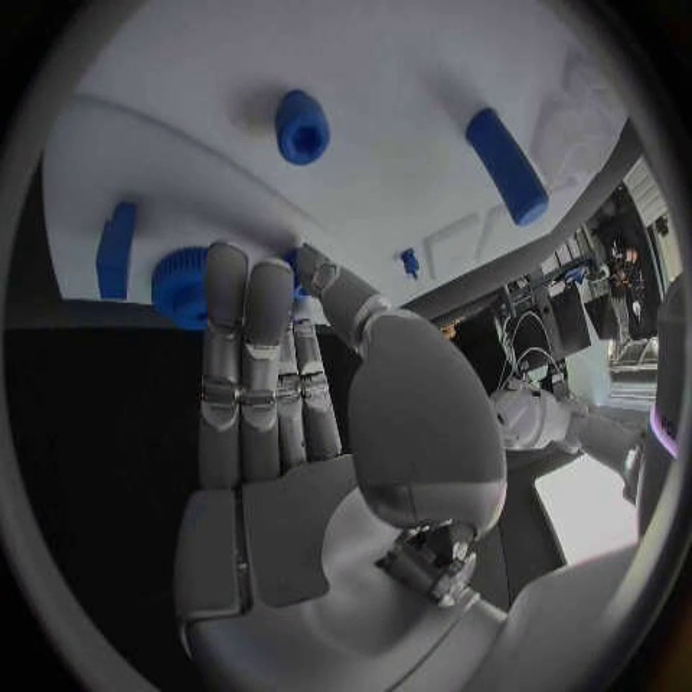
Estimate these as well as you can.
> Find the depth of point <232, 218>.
77 mm.
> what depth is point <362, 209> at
Depth: 99 mm.
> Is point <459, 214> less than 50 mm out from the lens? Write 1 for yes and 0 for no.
0
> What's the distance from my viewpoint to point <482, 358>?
2170 mm or so.
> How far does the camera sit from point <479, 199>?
106 mm, roughly.
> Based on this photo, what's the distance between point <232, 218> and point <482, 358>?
Approximately 2842 mm.
